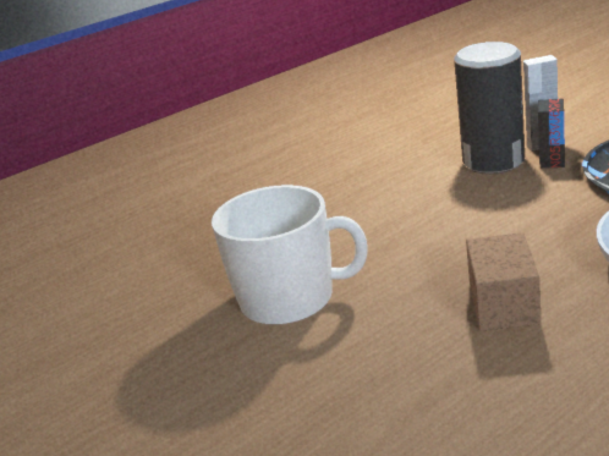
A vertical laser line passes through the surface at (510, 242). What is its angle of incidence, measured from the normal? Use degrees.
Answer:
0°
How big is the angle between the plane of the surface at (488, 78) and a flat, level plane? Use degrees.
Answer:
90°
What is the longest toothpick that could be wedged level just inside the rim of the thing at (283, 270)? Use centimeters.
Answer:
8.5 centimetres
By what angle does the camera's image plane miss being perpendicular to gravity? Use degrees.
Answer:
62°
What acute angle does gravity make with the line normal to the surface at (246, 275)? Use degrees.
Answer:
86°
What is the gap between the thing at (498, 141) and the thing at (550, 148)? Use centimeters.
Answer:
1.5 centimetres
